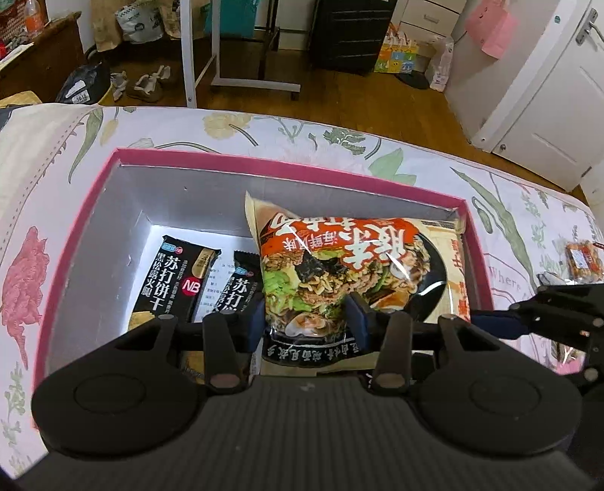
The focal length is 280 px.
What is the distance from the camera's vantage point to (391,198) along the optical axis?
21.0 cm

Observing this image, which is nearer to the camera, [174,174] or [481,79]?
[174,174]

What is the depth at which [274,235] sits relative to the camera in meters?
0.169

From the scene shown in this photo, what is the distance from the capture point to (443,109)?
1.333 m

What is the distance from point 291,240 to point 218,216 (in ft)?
0.344

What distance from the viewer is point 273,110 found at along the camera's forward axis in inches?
41.27

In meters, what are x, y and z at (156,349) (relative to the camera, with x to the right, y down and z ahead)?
(-0.044, 0.034, 0.070)

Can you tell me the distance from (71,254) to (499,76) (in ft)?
4.961

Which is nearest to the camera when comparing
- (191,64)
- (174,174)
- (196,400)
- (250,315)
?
(196,400)

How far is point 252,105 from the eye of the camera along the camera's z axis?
104.0cm

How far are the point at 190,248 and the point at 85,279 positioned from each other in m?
0.107

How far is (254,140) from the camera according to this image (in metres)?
0.352

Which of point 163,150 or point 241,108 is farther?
point 241,108

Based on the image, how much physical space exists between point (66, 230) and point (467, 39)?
5.934ft

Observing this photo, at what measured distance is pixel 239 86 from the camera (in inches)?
41.27

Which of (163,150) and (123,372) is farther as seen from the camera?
(163,150)

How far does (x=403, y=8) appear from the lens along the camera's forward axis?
3.641ft

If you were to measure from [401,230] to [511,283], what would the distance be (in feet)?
0.843

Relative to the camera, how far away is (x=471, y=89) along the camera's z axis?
115.6cm

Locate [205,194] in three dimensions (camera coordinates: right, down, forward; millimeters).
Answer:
(-79, -32, 215)

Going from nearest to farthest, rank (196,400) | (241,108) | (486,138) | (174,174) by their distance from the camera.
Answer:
(196,400), (174,174), (241,108), (486,138)

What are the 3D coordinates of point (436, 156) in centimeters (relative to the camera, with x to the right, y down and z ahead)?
(20.9, -12.3, 40.5)

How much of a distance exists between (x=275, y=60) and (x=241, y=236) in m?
1.338
